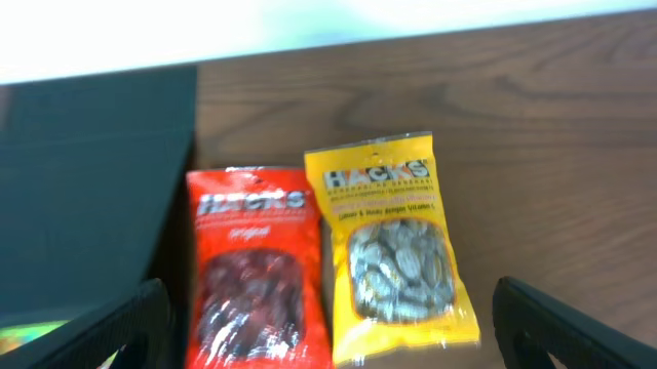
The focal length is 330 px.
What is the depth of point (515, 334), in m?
0.081
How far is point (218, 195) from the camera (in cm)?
28.0
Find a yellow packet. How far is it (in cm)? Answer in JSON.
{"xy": [402, 306], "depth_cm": 24.1}
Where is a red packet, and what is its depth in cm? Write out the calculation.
Position in the image: (257, 329)
Edge pixels: (198, 268), (319, 268)
Apparent span = 319 - 198 = 121 px
True span ~ 9.2 cm
Depth = focal length * true span / apparent span = 330 * 9.2 / 121 = 25.1 cm
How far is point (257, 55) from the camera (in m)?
0.354
